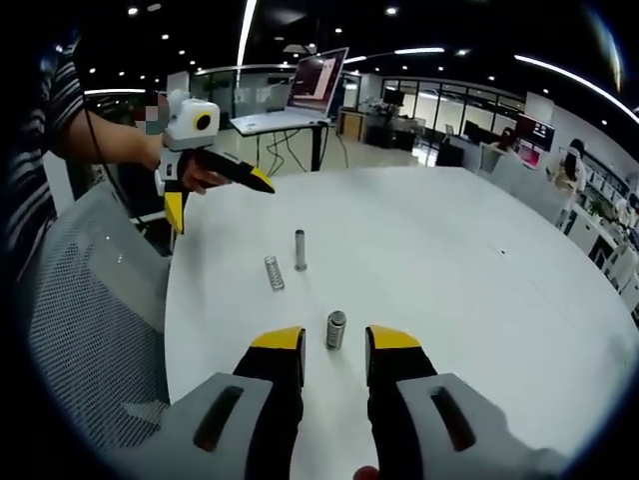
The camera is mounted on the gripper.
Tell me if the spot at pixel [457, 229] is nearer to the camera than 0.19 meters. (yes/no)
No
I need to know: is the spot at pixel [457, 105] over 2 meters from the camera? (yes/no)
Yes
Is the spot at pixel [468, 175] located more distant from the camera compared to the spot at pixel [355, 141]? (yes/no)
No
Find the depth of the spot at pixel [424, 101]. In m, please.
Approximately 4.54 meters
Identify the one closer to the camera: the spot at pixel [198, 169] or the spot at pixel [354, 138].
The spot at pixel [198, 169]
